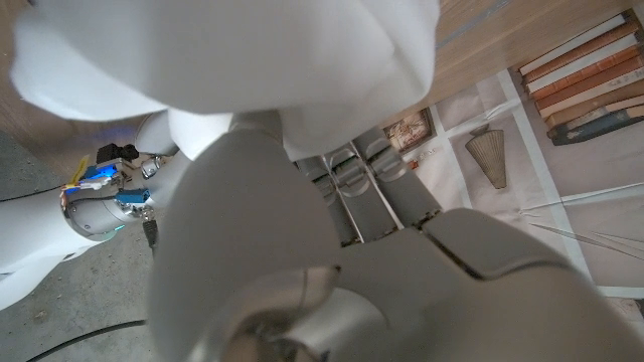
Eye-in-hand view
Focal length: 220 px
In camera coordinates, the surface at <569, 194> has a depth of 42.6 cm.
The distance from the surface at <51, 317> to the surface at <539, 132> is 123.6 cm.
Of the surface at <412, 110> and the surface at <490, 142>, the one farther from the camera is the surface at <412, 110>.
The distance from the surface at <579, 19> to the surface at <569, 194> is 27.4 cm.
